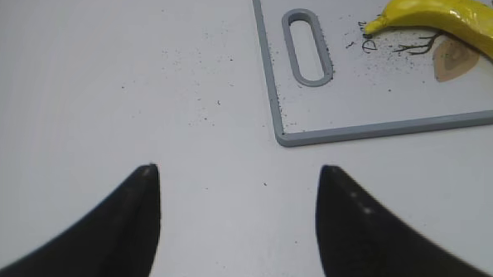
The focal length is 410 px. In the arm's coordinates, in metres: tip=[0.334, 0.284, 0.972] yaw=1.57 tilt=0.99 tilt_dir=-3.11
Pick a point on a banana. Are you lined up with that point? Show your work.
Banana: pixel (458, 15)
Going straight down, the gripper lands: below the picture
Offset right in the picture ≈ 0.207 m
Offset up in the picture ≈ 0.248 m
Picture right, in the arm's axes = (cos(yaw), sin(yaw)) = (cos(1.57), sin(1.57)) = (0.001, 1.000)
Picture up, in the arm's axes = (-sin(yaw), cos(yaw)) = (-1.000, 0.001)
Move = offset right × picture right + offset up × picture up = 0.207 × (0.001, 1.000) + 0.248 × (-1.000, 0.001) = (-0.248, 0.207) m
New position = tip + move = (0.334, 0.284) + (-0.248, 0.207) = (0.086, 0.491) m
Distance to move = √((-0.248)² + 0.207²) = 0.323 m
Lined up (within 0.02 m)? 0.323 ≥ 0.02, so no
